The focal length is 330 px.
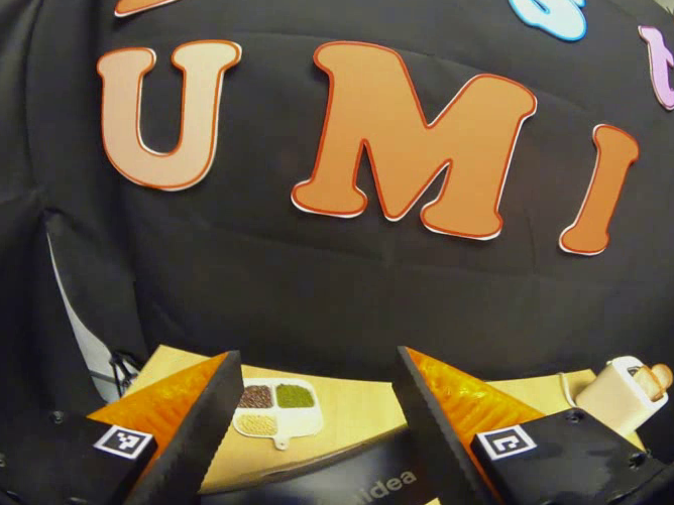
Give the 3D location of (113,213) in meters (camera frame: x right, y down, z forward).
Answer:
(-0.471, -0.086, 0.560)

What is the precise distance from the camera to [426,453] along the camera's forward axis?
0.304 ft

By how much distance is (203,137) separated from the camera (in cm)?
44.1

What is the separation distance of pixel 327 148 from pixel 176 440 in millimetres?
432

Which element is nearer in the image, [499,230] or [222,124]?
[222,124]

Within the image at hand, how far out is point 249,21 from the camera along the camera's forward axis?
35.4 centimetres

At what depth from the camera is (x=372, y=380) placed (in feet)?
2.11

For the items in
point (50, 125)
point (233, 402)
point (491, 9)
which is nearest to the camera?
point (233, 402)

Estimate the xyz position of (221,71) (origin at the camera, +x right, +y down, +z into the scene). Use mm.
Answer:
(-169, -306, 388)

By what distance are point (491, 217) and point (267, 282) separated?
39.9 centimetres

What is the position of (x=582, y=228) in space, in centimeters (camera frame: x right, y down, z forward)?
(48.1, -4.1, 49.6)

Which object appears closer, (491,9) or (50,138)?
(491,9)

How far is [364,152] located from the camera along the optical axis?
1.441ft

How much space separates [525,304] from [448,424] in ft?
1.92

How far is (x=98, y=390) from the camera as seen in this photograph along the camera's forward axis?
80.5cm

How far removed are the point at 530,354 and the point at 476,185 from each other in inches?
19.03

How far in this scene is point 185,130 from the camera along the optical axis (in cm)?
43.8

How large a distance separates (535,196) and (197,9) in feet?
2.20

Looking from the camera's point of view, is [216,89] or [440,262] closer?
[216,89]

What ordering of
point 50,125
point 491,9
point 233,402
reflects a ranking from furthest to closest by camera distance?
point 50,125 → point 491,9 → point 233,402

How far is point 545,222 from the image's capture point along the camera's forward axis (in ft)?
1.61

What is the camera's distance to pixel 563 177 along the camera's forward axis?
456 mm

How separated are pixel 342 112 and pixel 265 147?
12.7 cm
